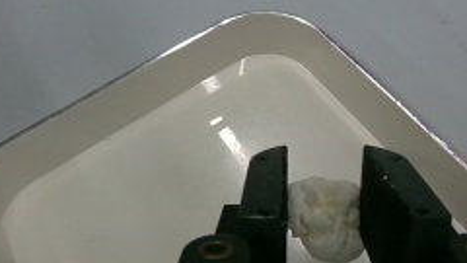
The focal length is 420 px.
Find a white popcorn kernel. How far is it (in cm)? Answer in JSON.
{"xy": [322, 203], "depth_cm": 9.1}
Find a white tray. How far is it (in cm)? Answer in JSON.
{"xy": [76, 211], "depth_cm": 15.2}
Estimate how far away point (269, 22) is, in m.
0.173
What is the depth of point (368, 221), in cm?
8.9
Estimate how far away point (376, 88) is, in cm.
14.8
